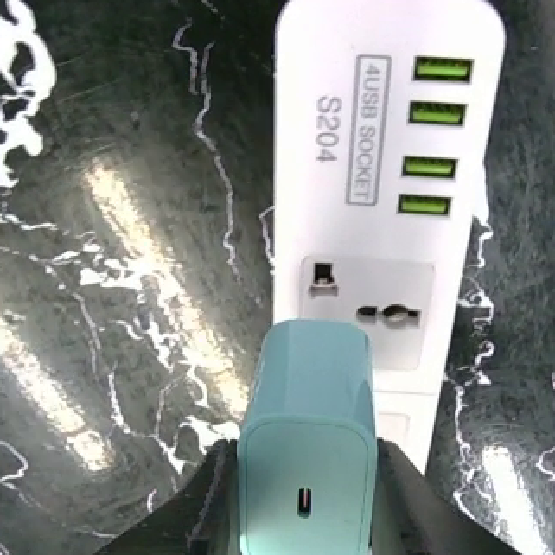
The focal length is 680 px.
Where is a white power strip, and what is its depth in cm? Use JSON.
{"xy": [388, 57], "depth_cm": 14.5}
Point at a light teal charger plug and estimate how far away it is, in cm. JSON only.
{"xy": [306, 450], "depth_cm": 13.0}
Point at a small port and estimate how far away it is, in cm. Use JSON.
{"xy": [441, 70], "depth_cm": 14.6}
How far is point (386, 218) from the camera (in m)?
0.165
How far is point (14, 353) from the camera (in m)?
0.233
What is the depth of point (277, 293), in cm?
18.4
